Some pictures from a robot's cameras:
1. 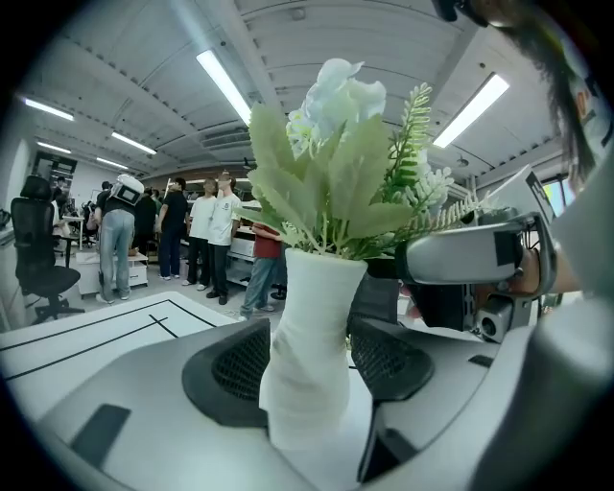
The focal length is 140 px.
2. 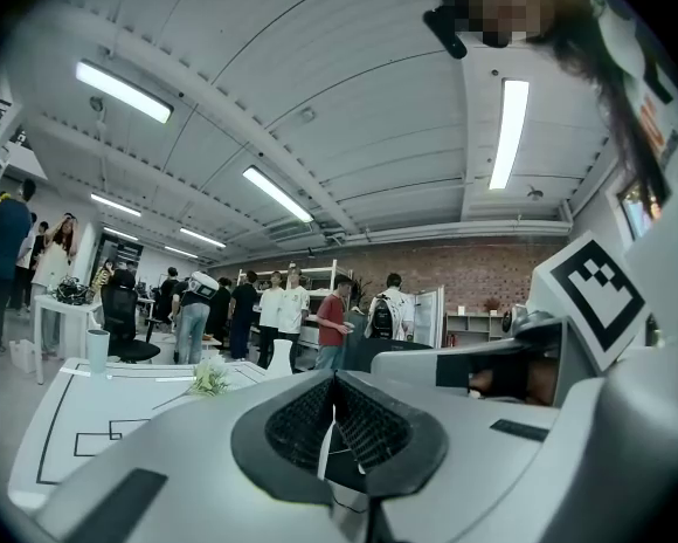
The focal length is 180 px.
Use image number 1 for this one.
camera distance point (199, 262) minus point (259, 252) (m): 0.56
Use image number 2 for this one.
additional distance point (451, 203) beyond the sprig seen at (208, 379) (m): 2.00
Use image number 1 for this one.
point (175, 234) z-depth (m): 1.86
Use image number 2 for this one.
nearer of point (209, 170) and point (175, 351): point (175, 351)
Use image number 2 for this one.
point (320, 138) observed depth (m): 1.69
